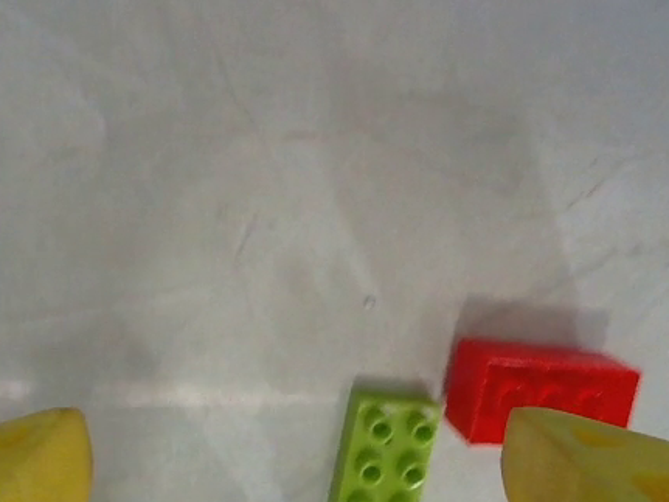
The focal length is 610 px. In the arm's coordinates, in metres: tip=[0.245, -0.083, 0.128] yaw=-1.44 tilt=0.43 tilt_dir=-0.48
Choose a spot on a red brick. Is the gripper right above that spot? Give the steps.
Red brick: pixel (540, 389)
Where the gripper would land: (206, 285)
Error right in the image: about 0.112 m
Error up in the image: about -0.039 m
Image right, in the arm's axes = (cos(yaw), sin(yaw)) = (cos(-1.44), sin(-1.44)) = (0.130, -0.991)
Image up, in the arm's axes = (-sin(yaw), cos(yaw)) = (0.991, 0.130)
Move = error right * image right + error up * image up = 0.112 * (0.130, -0.991) + (-0.039) * (0.991, 0.130) = (-0.024, -0.116) m
Goal = tip + move = (0.245, -0.083) + (-0.024, -0.116) = (0.221, -0.199) m
Distance to move = sqrt((-0.024)^2 + (-0.116)^2) = 0.118 m
Lined up (within 0.02 m)? 0.118 >= 0.02, so no
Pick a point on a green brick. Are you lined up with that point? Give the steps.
Green brick: pixel (381, 476)
Where the gripper would land: (206, 285)
Error right in the image: about 0.057 m
Error up in the image: about -0.068 m
Image right, in the arm's axes = (cos(yaw), sin(yaw)) = (cos(-1.44), sin(-1.44)) = (0.130, -0.991)
Image up, in the arm's axes = (-sin(yaw), cos(yaw)) = (0.991, 0.130)
Move = error right * image right + error up * image up = 0.057 * (0.130, -0.991) + (-0.068) * (0.991, 0.130) = (-0.060, -0.065) m
Goal = tip + move = (0.245, -0.083) + (-0.060, -0.065) = (0.185, -0.148) m
Distance to move = sqrt((-0.060)^2 + (-0.065)^2) = 0.088 m
Lined up (within 0.02 m)? 0.088 >= 0.02, so no
